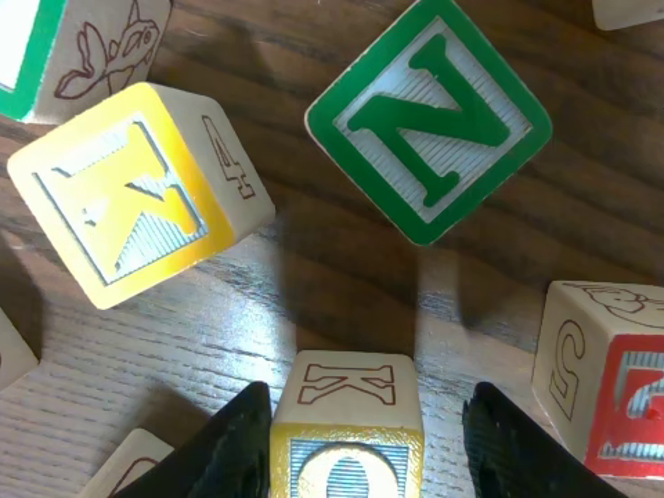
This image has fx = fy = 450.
more remote of point (6, 195) and the red-faced block @ (659, 394): point (6, 195)
point (389, 381) depth (centimeters): 9.1
range to point (425, 262) (centimeters): 10.6
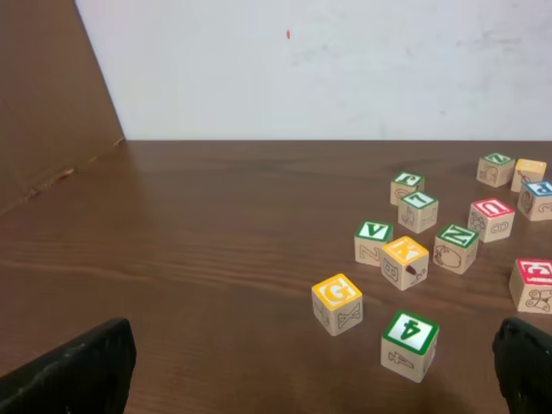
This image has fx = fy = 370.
more remote of the plain white wall @ (401, 69) and point (464, 258): plain white wall @ (401, 69)
point (391, 96) depth (centimeters): 56.2
range to point (511, 290) (centimeters): 29.1
